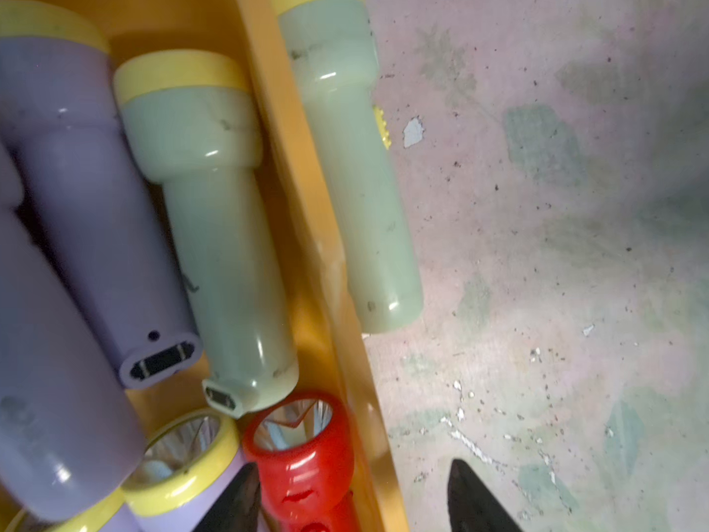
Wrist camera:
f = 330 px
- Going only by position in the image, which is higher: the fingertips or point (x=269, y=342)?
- Point (x=269, y=342).
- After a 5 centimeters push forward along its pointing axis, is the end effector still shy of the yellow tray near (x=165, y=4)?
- Yes.
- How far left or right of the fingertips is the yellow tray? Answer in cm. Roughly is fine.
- 7 centimeters left.
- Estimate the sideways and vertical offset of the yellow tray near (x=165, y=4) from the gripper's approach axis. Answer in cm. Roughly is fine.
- 7 centimeters left, then 12 centimeters up.
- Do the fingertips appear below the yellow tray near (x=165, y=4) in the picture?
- Yes.
